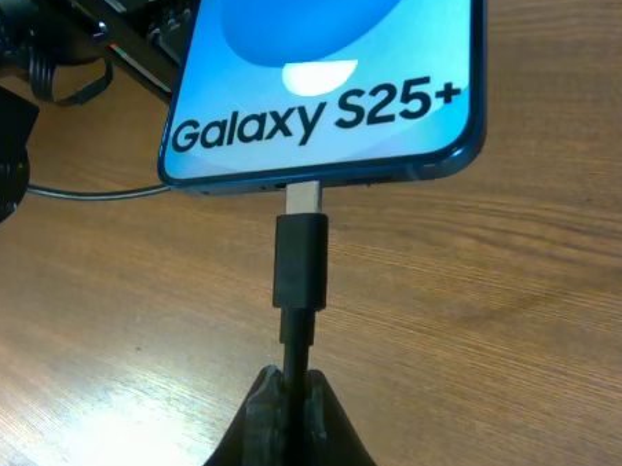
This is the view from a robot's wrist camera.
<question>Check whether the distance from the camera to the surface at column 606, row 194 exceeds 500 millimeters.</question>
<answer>No.</answer>
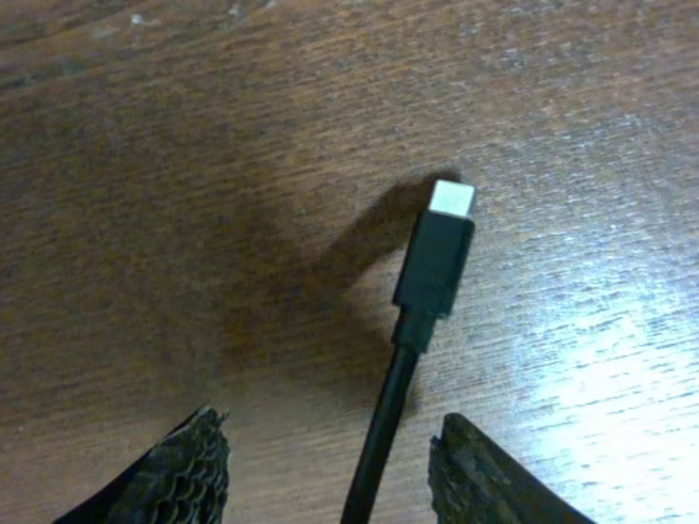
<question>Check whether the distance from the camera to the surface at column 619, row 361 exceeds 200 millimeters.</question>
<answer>No.</answer>
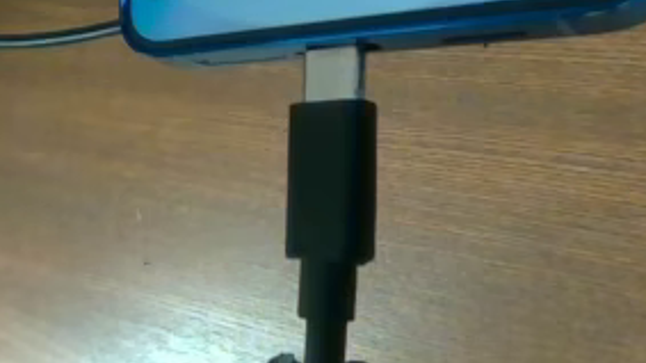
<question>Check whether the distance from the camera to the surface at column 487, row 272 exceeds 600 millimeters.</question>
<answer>No.</answer>
